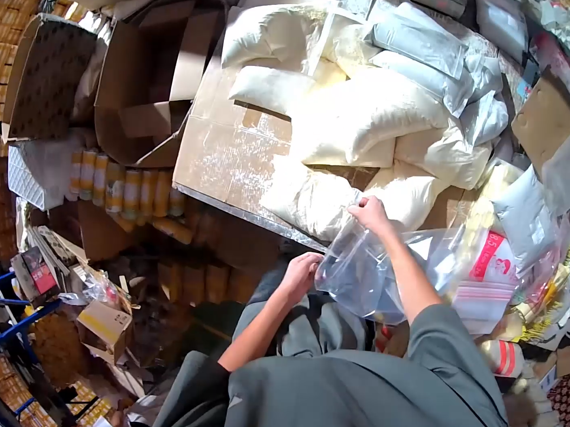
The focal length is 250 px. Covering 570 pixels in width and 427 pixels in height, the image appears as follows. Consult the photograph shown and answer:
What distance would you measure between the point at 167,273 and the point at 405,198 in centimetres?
134.2

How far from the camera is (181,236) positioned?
1.270 meters

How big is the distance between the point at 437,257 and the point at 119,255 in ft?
5.317

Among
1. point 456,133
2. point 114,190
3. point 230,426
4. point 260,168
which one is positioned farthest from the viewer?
point 114,190

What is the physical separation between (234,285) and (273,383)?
146.0cm

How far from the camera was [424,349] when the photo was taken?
0.889 feet

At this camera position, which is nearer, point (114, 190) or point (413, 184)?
point (413, 184)

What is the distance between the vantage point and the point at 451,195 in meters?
0.633

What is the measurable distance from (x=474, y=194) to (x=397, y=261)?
44.4 cm

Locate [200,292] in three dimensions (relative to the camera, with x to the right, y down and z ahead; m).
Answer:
(-0.547, 0.506, 1.480)

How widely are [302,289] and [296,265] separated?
54 millimetres

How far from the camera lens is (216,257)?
1.615 m

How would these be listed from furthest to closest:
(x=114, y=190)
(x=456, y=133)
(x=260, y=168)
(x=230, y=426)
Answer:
(x=114, y=190) → (x=260, y=168) → (x=456, y=133) → (x=230, y=426)

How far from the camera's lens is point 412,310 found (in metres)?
0.372

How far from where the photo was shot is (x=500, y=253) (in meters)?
0.500

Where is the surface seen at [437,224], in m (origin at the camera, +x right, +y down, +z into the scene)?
(0.465, 0.032, 0.659)

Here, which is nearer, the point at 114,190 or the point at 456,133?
the point at 456,133

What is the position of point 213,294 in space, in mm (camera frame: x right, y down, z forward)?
(-474, 533, 1546)

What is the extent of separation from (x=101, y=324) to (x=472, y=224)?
1560 mm

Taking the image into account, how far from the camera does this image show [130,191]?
0.968 meters

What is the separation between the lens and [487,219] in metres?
0.513

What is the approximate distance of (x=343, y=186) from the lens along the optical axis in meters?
0.582
